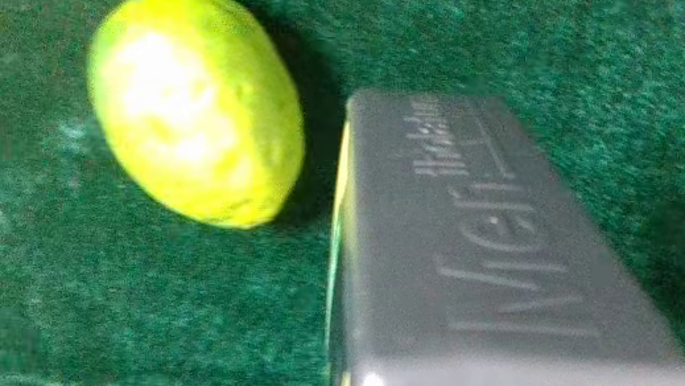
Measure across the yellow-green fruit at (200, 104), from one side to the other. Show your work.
Real size ≈ 6.8 cm
Edges: (134, 179), (265, 32)
Apparent size = √((265 − 134)² + (179 − 32)²) = 197 px
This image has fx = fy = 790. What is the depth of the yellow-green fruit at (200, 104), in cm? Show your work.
Depth = focal length × real size ÷ apparent size = 790 × 6.8 ÷ 197 = 27.3 cm
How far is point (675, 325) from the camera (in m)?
0.318
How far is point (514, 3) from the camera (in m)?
0.286
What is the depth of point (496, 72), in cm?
29.5
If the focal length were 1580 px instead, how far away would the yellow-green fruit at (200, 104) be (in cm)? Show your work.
Depth = focal length × real size ÷ apparent size = 1580 × 6.8 ÷ 197 = 54.5 cm
